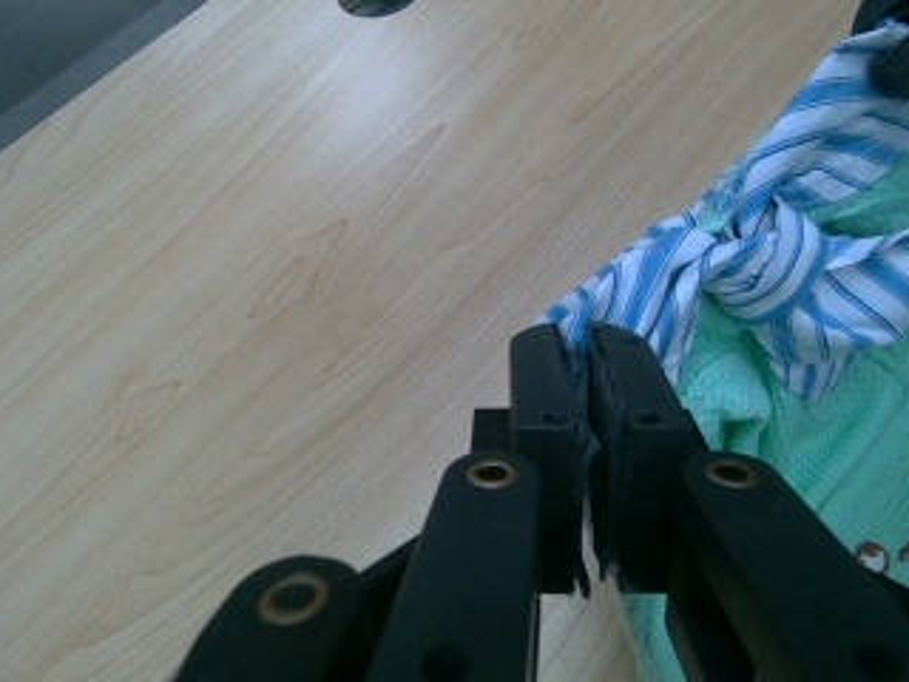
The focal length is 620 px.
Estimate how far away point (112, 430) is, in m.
0.245
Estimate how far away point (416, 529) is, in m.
0.219
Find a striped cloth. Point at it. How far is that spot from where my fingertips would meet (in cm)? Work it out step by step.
Where the fingertips would meet: pixel (561, 382), depth ≈ 11.4 cm
Striped cloth: pixel (828, 291), depth ≈ 11.8 cm
Ahead = object depth - fingertip depth = 11.8 - 11.4 = 0.4 cm
Right of the fingertips ≈ 5.2 cm
Down from the fingertips ≈ -1.7 cm
Distance = sqrt(ahead^2 + right^2 + down^2) = sqrt(0.4^2 + 5.2^2 + (-1.7)^2) = 5.5 cm
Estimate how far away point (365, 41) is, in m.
0.337
